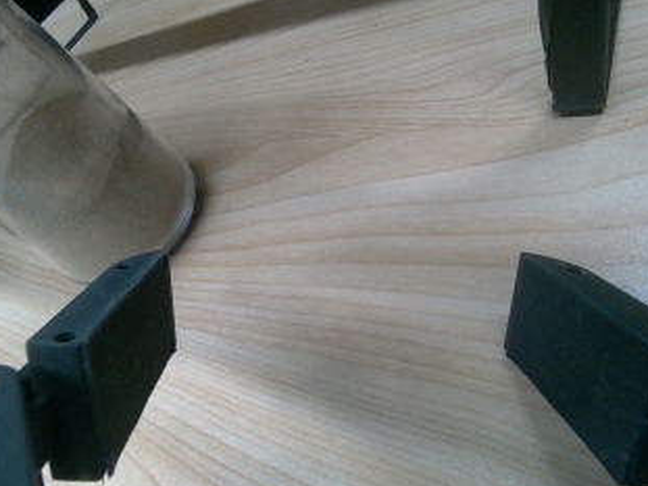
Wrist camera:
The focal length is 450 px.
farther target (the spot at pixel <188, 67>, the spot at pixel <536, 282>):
the spot at pixel <188, 67>
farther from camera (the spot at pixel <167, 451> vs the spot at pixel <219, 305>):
the spot at pixel <219, 305>
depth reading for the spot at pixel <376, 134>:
0.194 m
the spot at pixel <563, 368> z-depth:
0.081 m
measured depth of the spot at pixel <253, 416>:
0.141 m
